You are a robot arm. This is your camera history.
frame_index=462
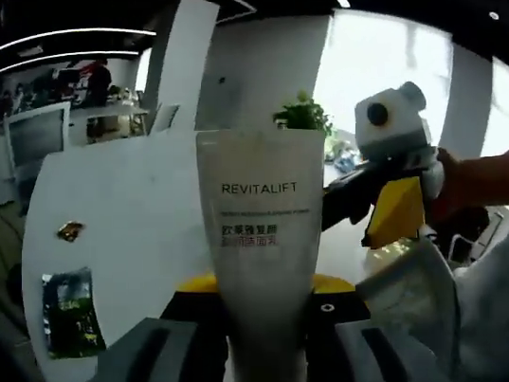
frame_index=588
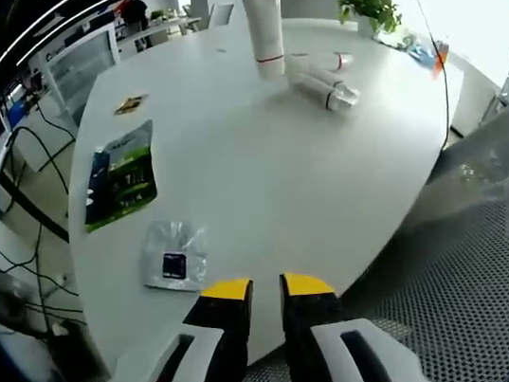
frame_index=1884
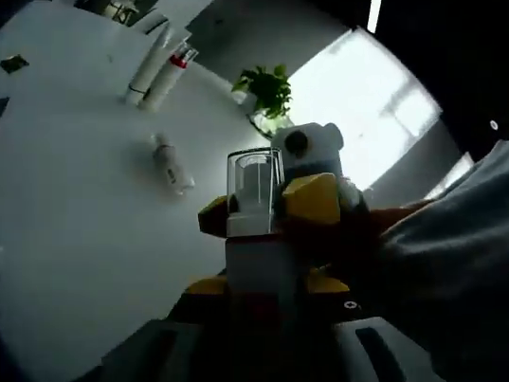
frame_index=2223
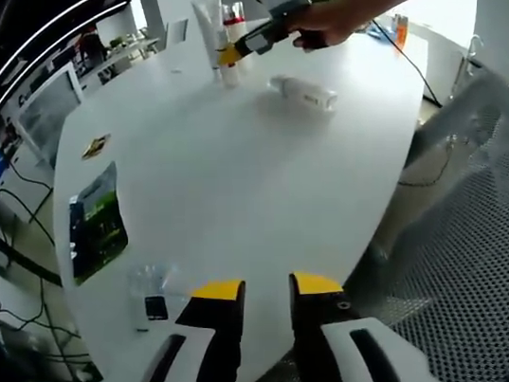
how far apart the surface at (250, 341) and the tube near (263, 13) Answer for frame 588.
0.34m
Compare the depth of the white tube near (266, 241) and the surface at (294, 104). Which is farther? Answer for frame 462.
the surface at (294, 104)
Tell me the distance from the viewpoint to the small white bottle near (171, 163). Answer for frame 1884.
0.29m
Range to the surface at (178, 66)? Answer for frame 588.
0.43m
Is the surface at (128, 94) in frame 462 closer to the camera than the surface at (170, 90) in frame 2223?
no
